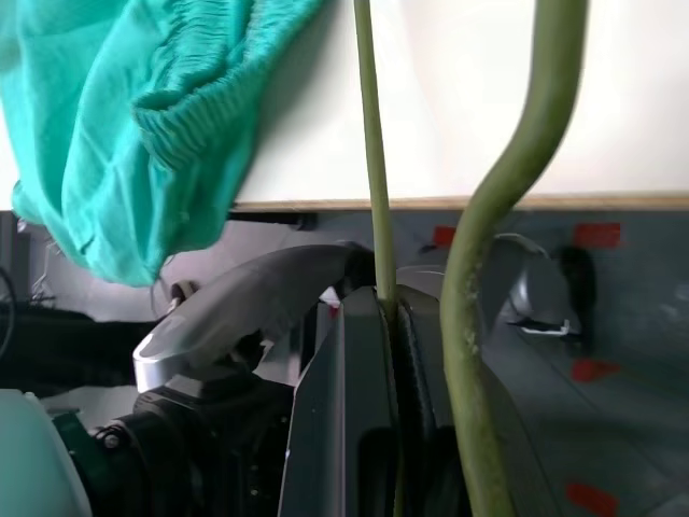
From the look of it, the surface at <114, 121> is 0.187m from the camera.
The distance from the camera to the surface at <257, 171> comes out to 0.166m.
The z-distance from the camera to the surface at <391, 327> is 0.081m.
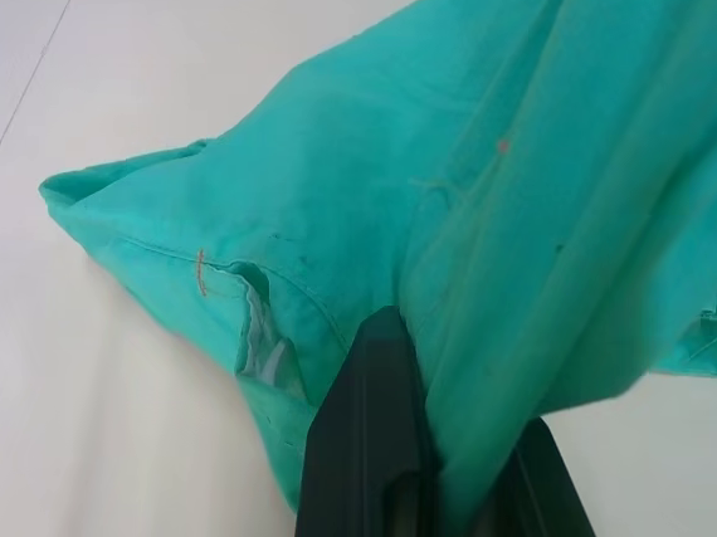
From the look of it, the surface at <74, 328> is 0.175m from the camera.
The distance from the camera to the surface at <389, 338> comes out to 0.072m.
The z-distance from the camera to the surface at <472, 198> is 0.091m.
